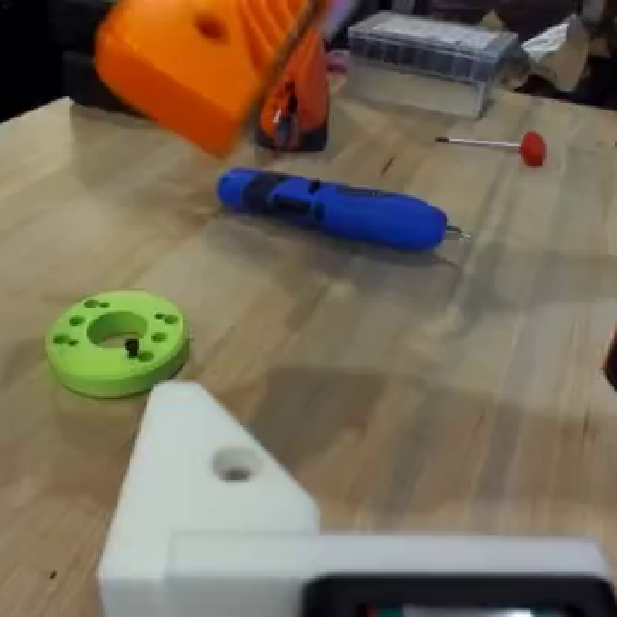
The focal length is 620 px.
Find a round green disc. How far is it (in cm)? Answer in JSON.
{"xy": [119, 336], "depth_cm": 42.4}
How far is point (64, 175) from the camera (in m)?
0.61
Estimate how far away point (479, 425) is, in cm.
38.5
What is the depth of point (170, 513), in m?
0.12
